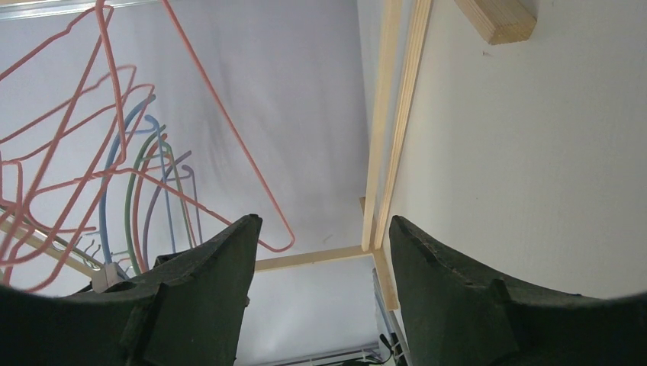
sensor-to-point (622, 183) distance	14 cm
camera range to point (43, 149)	72 cm
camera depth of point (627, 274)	15 cm
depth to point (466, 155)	28 cm
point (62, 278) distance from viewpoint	75 cm
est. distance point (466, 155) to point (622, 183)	14 cm
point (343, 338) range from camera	101 cm
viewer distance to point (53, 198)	76 cm
